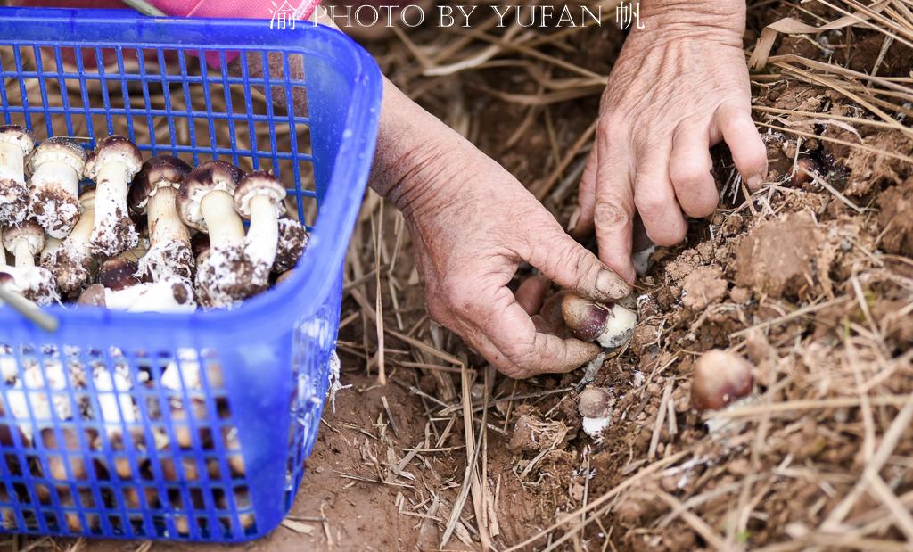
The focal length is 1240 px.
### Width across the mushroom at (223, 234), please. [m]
~0.029 metres.

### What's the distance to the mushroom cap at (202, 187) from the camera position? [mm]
~615 millimetres.

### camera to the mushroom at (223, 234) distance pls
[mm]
~605 millimetres.

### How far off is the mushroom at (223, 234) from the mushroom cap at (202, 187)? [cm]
~2.8 centimetres.

